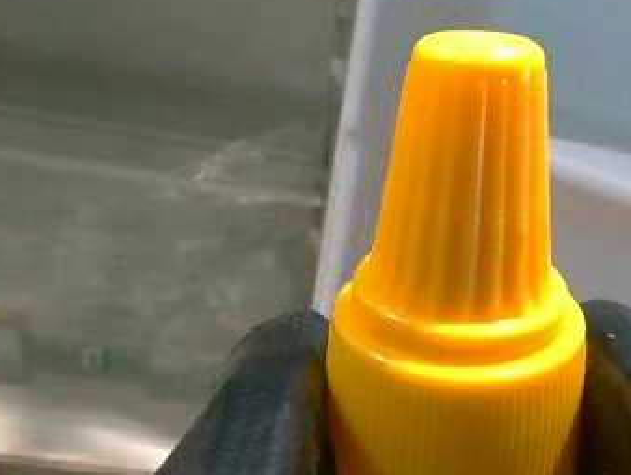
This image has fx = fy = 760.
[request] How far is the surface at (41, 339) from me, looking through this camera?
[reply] 67.0 cm
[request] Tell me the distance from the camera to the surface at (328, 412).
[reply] 8.0 cm
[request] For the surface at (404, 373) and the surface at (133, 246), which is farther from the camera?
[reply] the surface at (133, 246)
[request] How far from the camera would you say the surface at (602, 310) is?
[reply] 8.7 cm
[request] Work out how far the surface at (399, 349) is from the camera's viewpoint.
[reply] 7.2 cm
